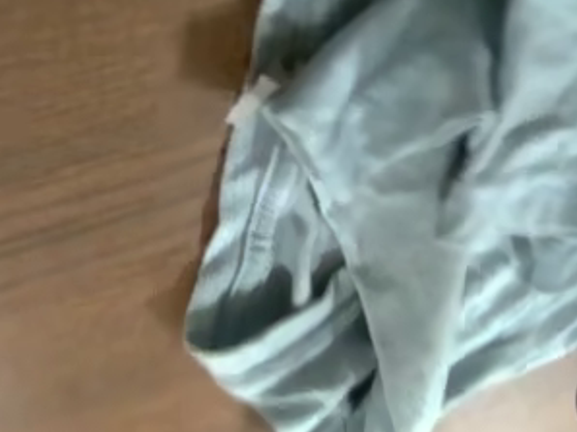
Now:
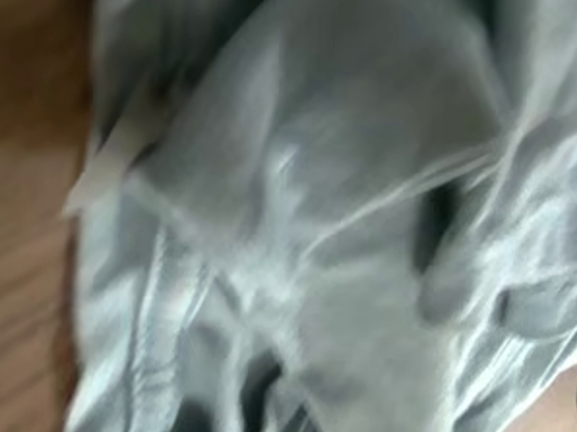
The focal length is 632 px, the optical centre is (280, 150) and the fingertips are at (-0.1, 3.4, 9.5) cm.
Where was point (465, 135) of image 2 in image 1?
[464, 112]
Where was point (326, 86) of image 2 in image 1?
[386, 72]
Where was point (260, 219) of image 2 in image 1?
[336, 144]
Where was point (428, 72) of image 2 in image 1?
[450, 71]
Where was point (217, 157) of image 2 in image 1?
[314, 102]
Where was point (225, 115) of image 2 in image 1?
[321, 79]
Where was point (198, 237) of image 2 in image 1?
[297, 149]
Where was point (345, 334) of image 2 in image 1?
[389, 244]
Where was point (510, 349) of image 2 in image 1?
[534, 303]
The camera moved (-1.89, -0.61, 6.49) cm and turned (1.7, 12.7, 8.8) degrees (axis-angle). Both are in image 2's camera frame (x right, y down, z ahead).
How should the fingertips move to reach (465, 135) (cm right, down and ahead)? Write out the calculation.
Match in image 1: (464, 112)
Lens distortion: small
With the camera's turn undone = (464, 112) rotated by (-1.7, -12.7, -8.8) degrees = (313, 116)
Shift in x = 313 − 465 = -152 px
Pixels from centre = 313 − 280 = 33 px
Depth = (focal length × move right − pixels from centre × move ahead) / shift = (632 × (-1.89) − 33 × 6.49) / (-152) = (-1194.48 − 214.17) / (-152) = -1408.65 / (-152) = 9.3 cm
Right of the camera = (x − centre x) × depth / focal length = (465 − 280) × 9.3 / 632 = 2.7 cm
Down from the camera = (y − centre y) × depth / focal length = (135 − 150) × 9.3 / 632 = -0.2 cm
From the fingertips = (right, down, depth) − fingertips = (2.7, -0.2, 9.3) − (-0.1, 3.4, 9.5) = (2.8, -3.6, -0.2) cm
Between the fingers? no
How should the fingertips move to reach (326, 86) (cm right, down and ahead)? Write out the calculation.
Match in image 1: (386, 72)
Lens distortion: small
With the camera's turn undone = (386, 72) rotated by (-1.7, -12.7, -8.8) degrees = (234, 87)
Shift in x = 234 − 326 = -92 px
Pixels from centre = 234 − 280 = -46 px
Depth = (focal length × move right − pixels from centre × move ahead) / shift = (632 × (-1.89) − (-46) × 6.49) / (-92) = (-1194.48 − (-298.54)) / (-92) = -895.94 / (-92) = 9.7 cm
Right of the camera = (x − centre x) × depth / focal length = (326 − 280) × 9.7 / 632 = 0.7 cm
Down from the camera = (y − centre y) × depth / focal length = (86 − 150) × 9.7 / 632 = -1.0 cm
From the fingertips = (right, down, depth) − fingertips = (0.7, -1.0, 9.7) − (-0.1, 3.4, 9.5) = (0.8, -4.4, 0.2) cm
Between the fingers? no
